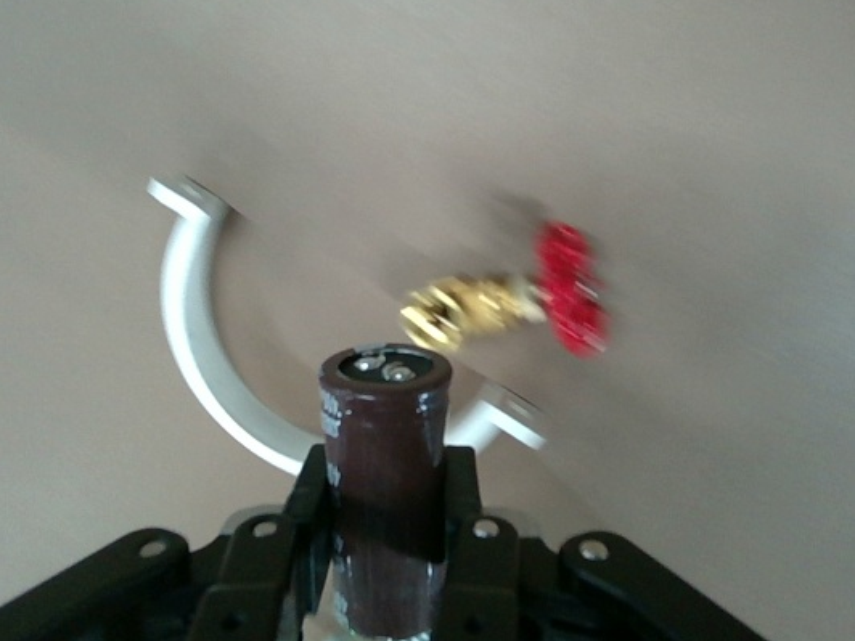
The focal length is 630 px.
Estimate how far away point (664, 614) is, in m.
0.093
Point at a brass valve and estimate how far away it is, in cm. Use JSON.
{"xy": [505, 304], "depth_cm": 25.1}
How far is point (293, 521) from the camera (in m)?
0.122
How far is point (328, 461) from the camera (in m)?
0.142
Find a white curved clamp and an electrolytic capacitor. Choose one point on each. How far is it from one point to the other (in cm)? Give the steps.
White curved clamp: at (200, 334), depth ≈ 30.0 cm
Electrolytic capacitor: at (383, 460), depth ≈ 13.2 cm
Difference in the image plane ≈ 10.1 cm
Depth difference = 30.0 - 13.2 = 16.8 cm
Straight-line distance = √(difference in the image plane² + depth difference²) = √(10.1² + 16.8²) = 19.6 cm
